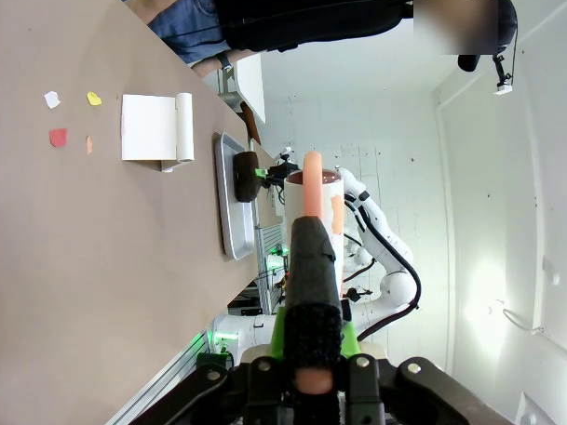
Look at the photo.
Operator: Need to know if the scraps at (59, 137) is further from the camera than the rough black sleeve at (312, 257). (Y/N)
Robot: Y
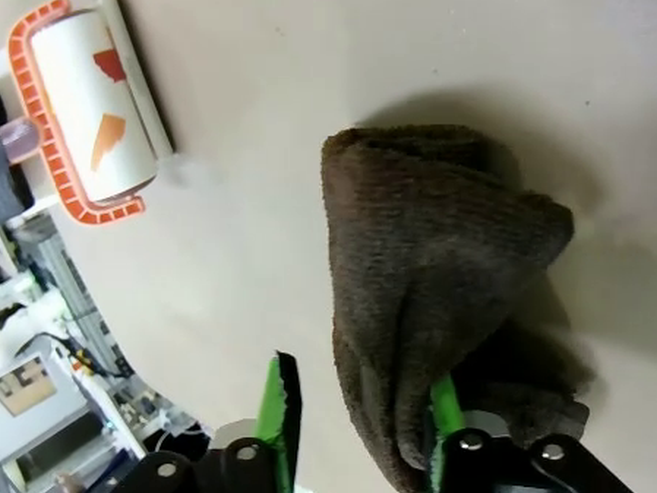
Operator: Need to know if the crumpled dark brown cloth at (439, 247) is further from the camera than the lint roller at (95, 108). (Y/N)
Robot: N
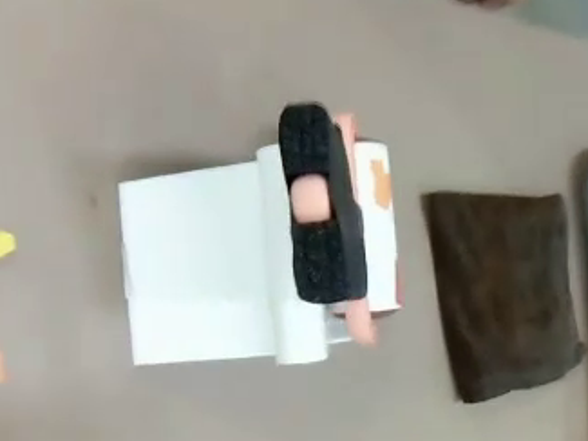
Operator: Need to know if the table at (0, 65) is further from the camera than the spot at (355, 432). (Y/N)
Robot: N
